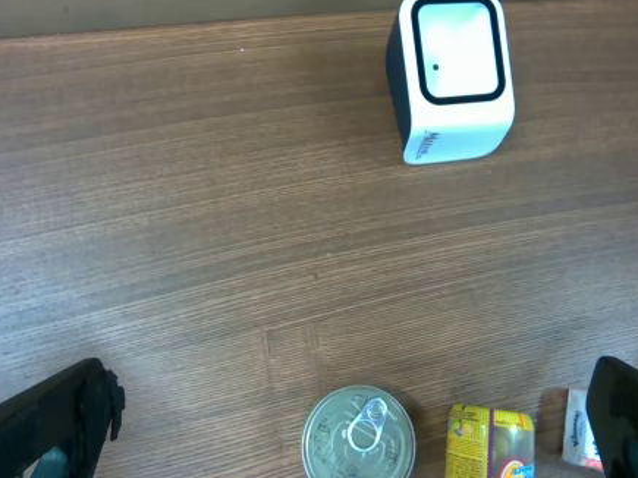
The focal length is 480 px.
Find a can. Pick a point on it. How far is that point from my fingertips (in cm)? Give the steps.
Where the fingertips would meet: pixel (346, 383), depth ≈ 9.5 cm
Can: pixel (358, 439), depth ≈ 31.2 cm
Forward = object depth − fingertip depth = 31.2 − 9.5 = 21.7 cm
Right of the fingertips ≈ 0.6 cm
Down from the fingertips ≈ 11.4 cm
Total distance = √(forward² + right² + down²) = √(21.7² + 0.6² + 11.4²) = 24.5 cm
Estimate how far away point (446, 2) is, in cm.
36.8
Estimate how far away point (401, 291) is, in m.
0.382
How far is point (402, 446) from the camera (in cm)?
31.5
